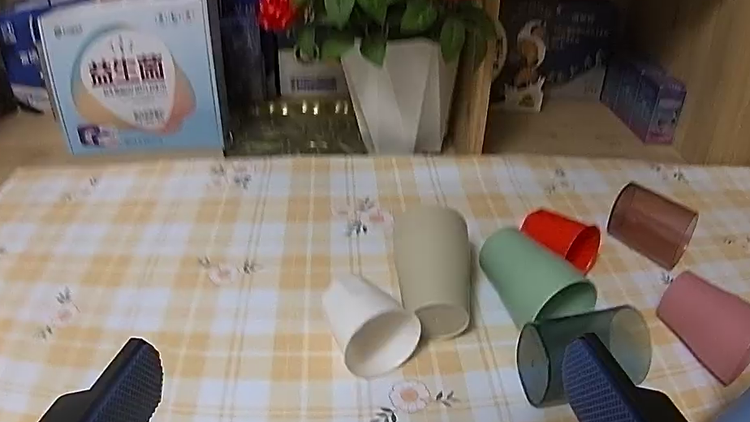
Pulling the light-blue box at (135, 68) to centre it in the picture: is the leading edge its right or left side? Right
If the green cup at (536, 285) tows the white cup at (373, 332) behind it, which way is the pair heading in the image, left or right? Right
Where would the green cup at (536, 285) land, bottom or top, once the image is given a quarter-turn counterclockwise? Top
